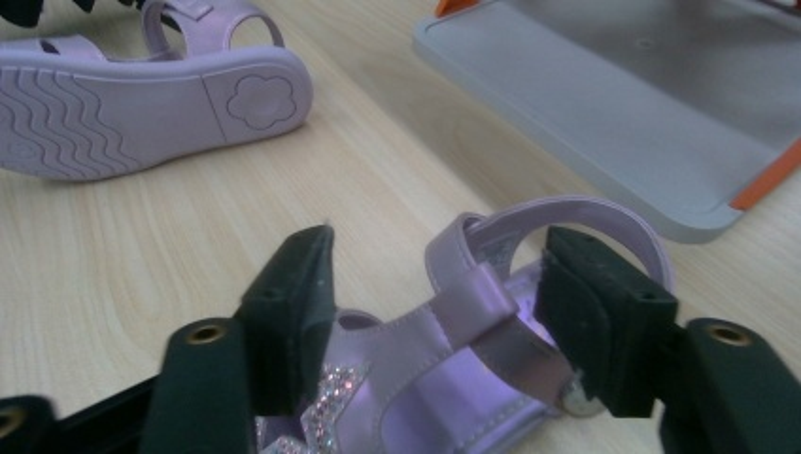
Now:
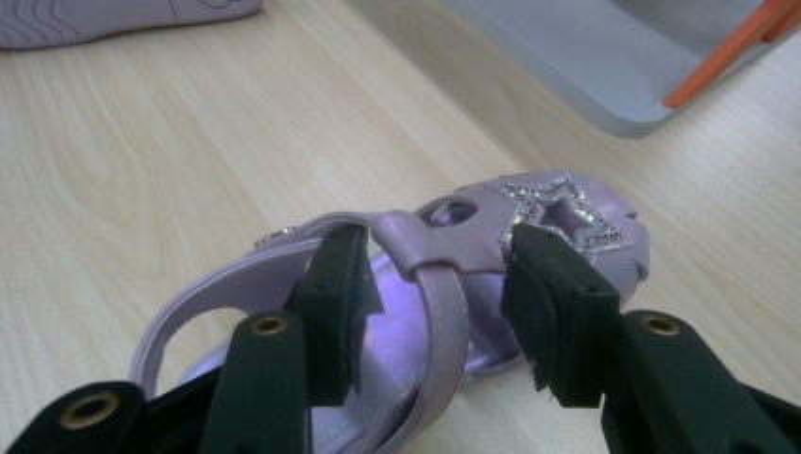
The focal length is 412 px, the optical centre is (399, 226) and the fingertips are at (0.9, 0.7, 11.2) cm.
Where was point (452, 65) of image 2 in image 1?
[492, 169]
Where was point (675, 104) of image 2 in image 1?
[745, 206]
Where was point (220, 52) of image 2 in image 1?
[264, 170]
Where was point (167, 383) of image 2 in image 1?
out of view
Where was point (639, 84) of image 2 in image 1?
[698, 181]
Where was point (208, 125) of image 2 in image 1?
[250, 250]
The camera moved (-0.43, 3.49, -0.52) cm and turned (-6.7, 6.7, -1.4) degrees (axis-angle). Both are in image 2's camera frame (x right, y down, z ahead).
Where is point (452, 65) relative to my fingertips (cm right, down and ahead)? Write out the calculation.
Match in image 1: (492, 169)
Lens distortion: small
Corrected for the turn = (492, 169) rotated by (6.7, -6.7, 1.4) degrees = (446, 122)
Parallax in y = 122 − 65 = 57 px
Pixels from centre = 122 − 226 = -104 px
Depth = (focal length × move down − pixels from centre × move ahead) ÷ parallax = (412 × 3.49 − (-104) × (-0.52)) ÷ 57 = (1437.88 − 54.08) ÷ 57 = 1383.8 ÷ 57 = 24.3 cm
Right of the camera = (x − centre x) × depth ÷ focal length = (452 − 399) × 24.3 ÷ 412 = 3.1 cm
Down from the camera = (y − centre y) × depth ÷ focal length = (65 − 226) × 24.3 ÷ 412 = -9.5 cm
From the fingertips = (right, down, depth) − fingertips = (3.1, -9.5, 24.3) − (0.9, 0.7, 11.2) = (2.2, -10.2, 13.1) cm
Is that point where the fingertips would close? no
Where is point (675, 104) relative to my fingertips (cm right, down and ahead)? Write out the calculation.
Match in image 1: (745, 206)
Lens distortion: small
Corrected for the turn = (745, 206) rotated by (6.7, -6.7, 1.4) degrees = (674, 168)
Parallax in y = 168 − 104 = 64 px
Pixels from centre = 168 − 226 = -58 px
Depth = (focal length × move down − pixels from centre × move ahead) ÷ parallax = (412 × 3.49 − (-58) × (-0.52)) ÷ 64 = (1437.88 − 30.16) ÷ 64 = 1407.72 ÷ 64 = 22.0 cm
Right of the camera ≈ 14.9 cm
Down from the camera ≈ -6.6 cm
From the fingertips = (right, down, depth) − fingertips = (14.9, -6.6, 22.0) − (0.9, 0.7, 11.2) = (14.0, -7.3, 10.8) cm
Is that point where the fingertips would close? no
